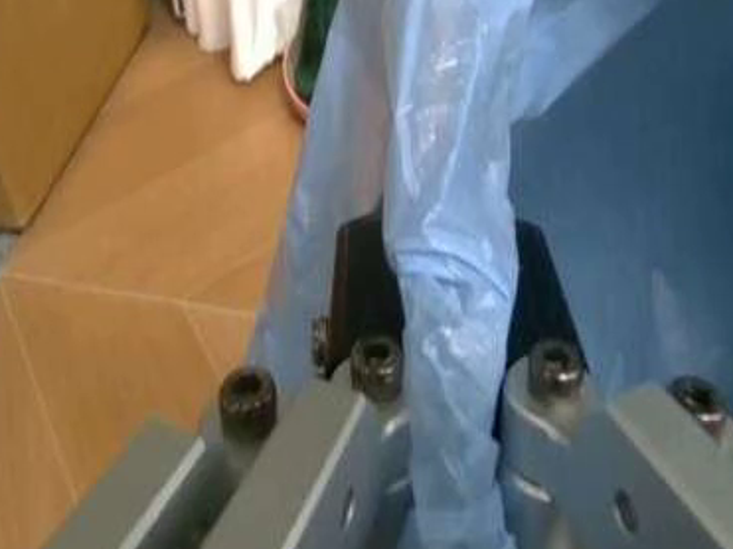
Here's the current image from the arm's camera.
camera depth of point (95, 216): 27.6 inches
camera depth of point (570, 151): 8.6 inches
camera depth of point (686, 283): 9.4 inches
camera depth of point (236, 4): 30.2 inches
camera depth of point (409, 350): 3.8 inches
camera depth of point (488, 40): 3.9 inches
